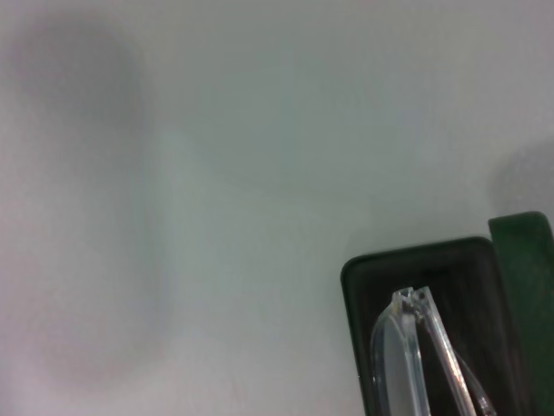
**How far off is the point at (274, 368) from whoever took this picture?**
Maybe 251 mm.

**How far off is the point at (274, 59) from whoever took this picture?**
Maybe 278 mm.

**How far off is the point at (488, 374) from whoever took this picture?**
Maybe 242 mm.

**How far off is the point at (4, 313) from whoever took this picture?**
Maybe 267 mm.

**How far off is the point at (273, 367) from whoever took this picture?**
Maybe 251 mm.

